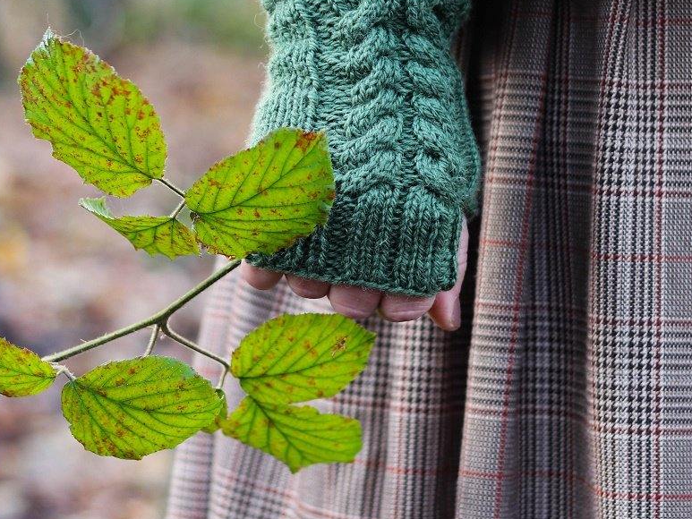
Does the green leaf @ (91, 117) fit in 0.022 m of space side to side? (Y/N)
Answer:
N
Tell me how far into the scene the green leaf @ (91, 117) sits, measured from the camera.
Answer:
around 637 mm
